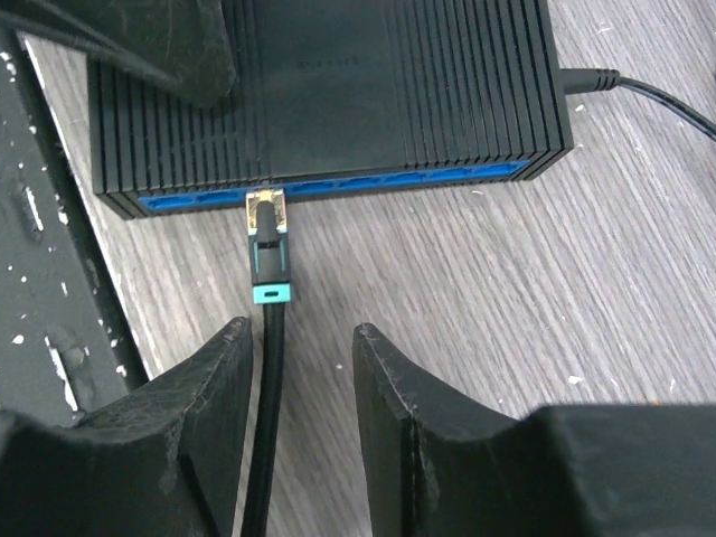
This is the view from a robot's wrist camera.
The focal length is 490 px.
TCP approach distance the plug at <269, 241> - 1.6 centimeters
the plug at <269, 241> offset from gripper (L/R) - 0.9 centimeters left
